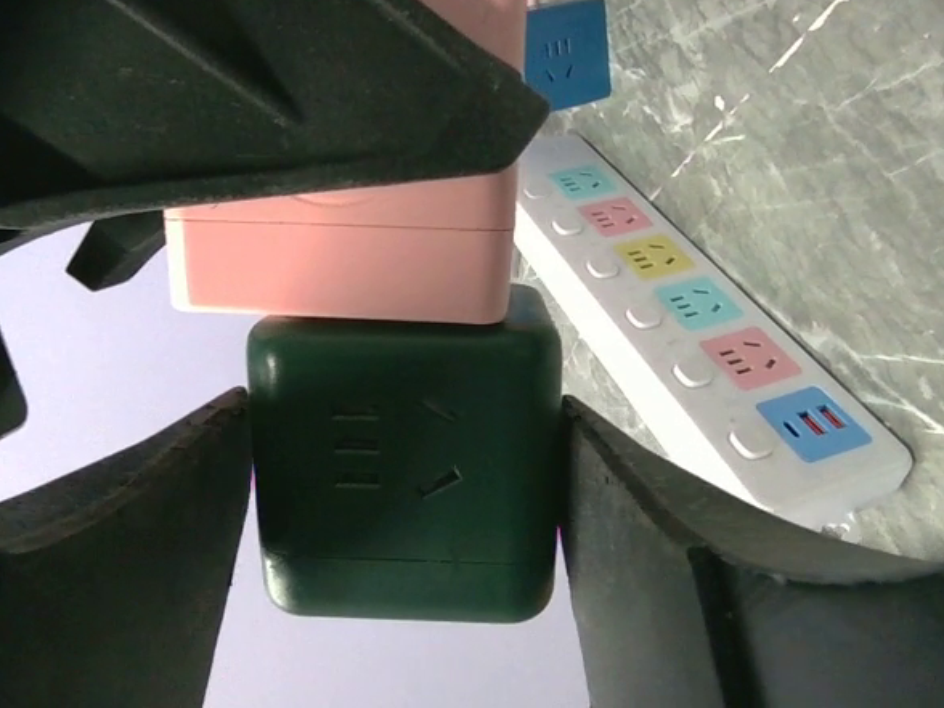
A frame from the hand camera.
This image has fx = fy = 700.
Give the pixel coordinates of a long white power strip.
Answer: [700, 339]
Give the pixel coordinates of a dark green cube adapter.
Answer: [403, 485]
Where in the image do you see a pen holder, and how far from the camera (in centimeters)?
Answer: I can't tell, because I don't see any pen holder.
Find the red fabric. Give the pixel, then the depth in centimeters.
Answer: I can't spot any red fabric.
